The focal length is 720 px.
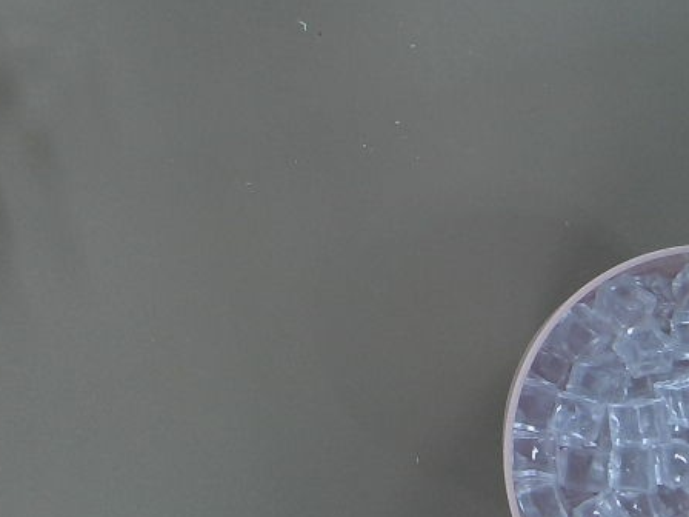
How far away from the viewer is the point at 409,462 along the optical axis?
1.411 feet

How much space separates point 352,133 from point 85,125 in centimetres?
16.5

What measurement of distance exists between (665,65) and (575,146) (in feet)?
0.253

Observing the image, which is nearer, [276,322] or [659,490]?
[659,490]

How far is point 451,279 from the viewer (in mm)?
434

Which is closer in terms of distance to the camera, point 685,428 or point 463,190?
point 685,428

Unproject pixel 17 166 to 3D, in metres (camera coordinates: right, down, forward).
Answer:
(-0.200, -0.056, 0.437)

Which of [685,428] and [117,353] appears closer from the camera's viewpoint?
[685,428]

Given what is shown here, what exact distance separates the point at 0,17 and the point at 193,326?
0.748 ft

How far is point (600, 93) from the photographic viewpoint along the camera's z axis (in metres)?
0.439

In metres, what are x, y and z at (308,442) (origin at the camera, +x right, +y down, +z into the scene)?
(-0.021, 0.109, 0.430)

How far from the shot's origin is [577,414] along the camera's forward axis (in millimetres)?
367

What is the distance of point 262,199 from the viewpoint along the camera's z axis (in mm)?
436

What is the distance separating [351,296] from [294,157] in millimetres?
92

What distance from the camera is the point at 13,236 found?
17.13 inches

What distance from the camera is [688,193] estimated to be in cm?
43.7

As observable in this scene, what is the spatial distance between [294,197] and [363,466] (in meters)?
0.166

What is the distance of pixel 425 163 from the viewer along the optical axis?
17.21 inches

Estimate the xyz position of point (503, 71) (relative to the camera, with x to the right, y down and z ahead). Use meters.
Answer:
(0.099, -0.116, 0.439)

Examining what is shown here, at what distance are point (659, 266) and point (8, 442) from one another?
0.378 meters

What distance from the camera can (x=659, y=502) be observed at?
14.72 inches
